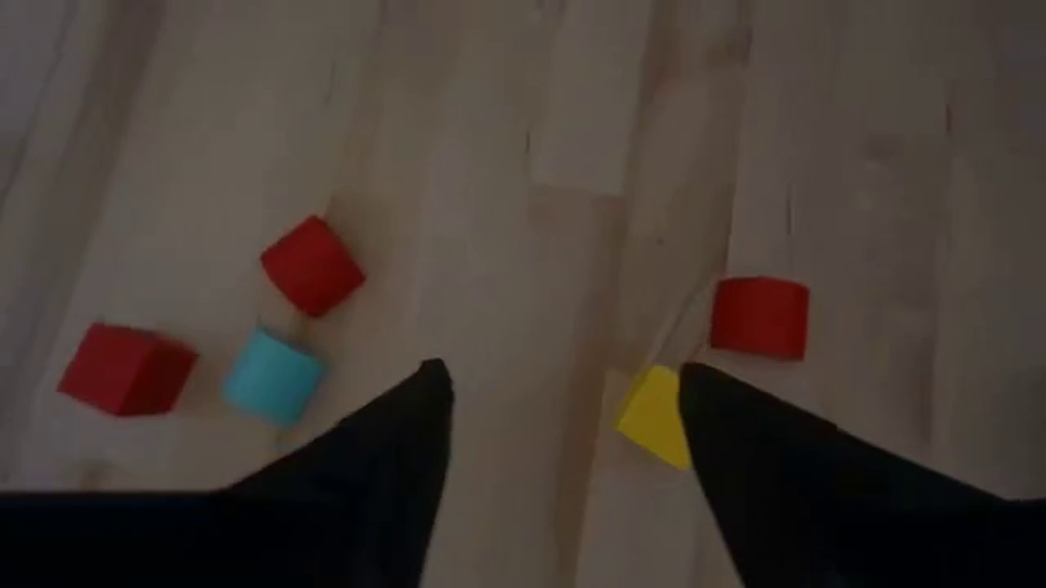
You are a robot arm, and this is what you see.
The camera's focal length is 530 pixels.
### Suppose the image is mirrored across its horizontal midline. Is the red block near (x=314, y=271) then left or right of centre?
Options: left | right
left

### Which way should the wrist shift in the image, left or right, to go from hovering above the light blue cube near (x=273, y=378) to hovering above the red cube near (x=760, y=311)?
Options: left | right
right

### Does the right half of the photo contain less or more of the red block near (x=314, y=271) than the left half?
Options: more | less
less

### With y measured upward from the image's bottom edge, which of the light blue cube near (x=273, y=378) or the red block near (x=314, y=271) comes first when sorting by y descending?
Options: the light blue cube | the red block
the red block

### If a wiper moved leftward across the whole photo, which would it pass later, the yellow block near (x=648, y=423) or the light blue cube near (x=273, y=378)?
Options: the light blue cube | the yellow block
the light blue cube

### Relative to the red cube near (x=760, y=311), is steering to the left a move away from or toward it?
Options: away from | toward
away from

